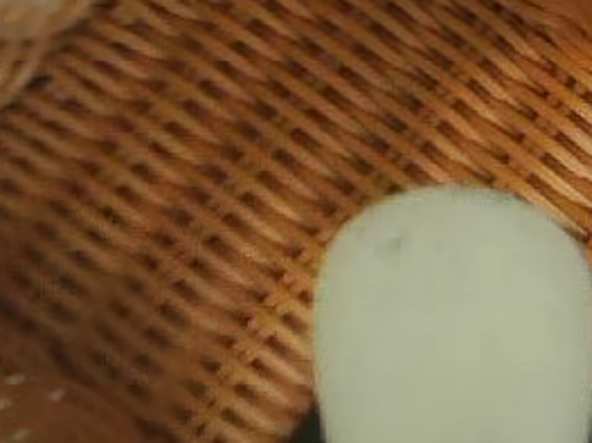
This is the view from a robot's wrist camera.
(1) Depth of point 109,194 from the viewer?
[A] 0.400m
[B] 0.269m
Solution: B
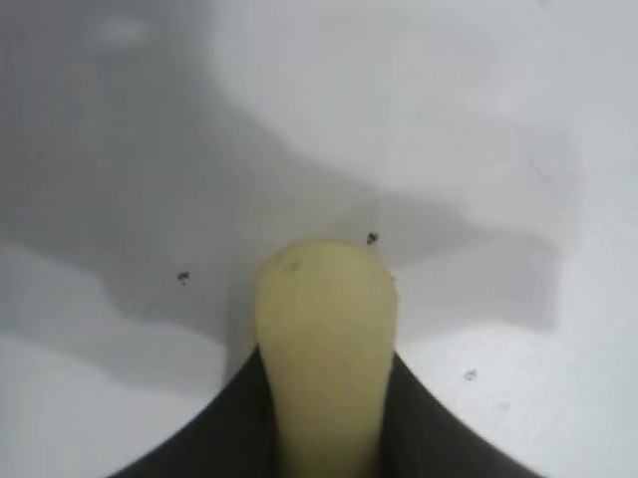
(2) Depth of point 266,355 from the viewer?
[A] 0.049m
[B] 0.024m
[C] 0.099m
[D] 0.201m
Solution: C
